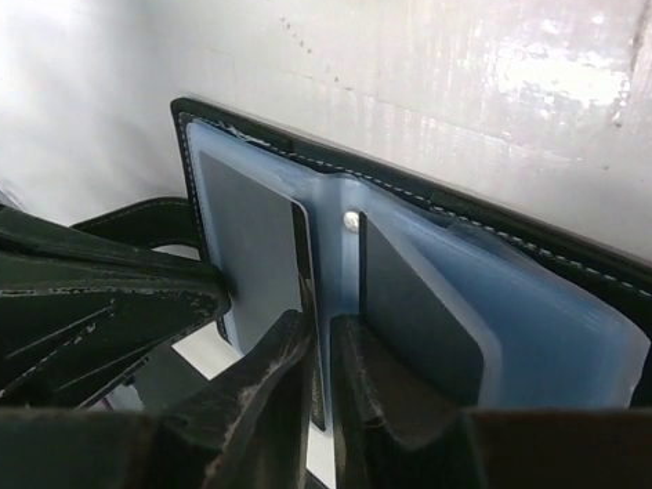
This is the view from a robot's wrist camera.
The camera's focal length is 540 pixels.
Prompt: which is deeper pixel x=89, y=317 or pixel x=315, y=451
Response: Pixel x=315, y=451

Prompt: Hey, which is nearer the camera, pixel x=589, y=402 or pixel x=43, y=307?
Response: Pixel x=589, y=402

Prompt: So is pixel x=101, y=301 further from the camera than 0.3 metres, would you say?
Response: Nope

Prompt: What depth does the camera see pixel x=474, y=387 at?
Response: 0.115 metres

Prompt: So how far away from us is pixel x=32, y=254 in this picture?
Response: 0.166 metres

